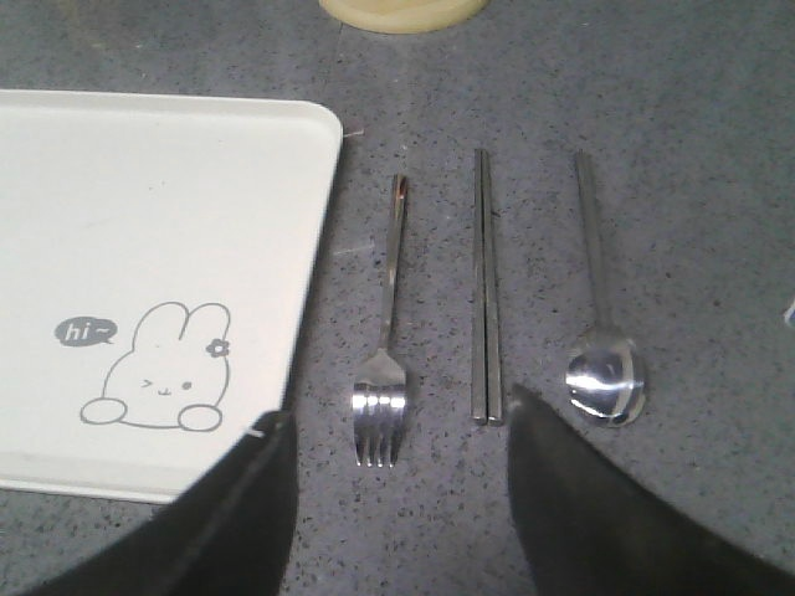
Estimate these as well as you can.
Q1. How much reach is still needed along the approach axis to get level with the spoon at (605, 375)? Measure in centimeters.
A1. That'd be 16.2 centimeters.

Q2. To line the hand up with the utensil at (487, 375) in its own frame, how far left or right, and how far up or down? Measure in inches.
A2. You'd move 1.6 inches to the right and 2.9 inches down.

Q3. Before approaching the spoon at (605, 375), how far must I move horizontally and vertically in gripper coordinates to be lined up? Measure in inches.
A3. The alignment correction needed for the spoon at (605, 375) in gripper coordinates is 3.8 inches to the right and 2.9 inches down.

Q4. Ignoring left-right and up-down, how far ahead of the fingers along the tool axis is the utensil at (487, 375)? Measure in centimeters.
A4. 16.3 centimeters in the pointing direction.

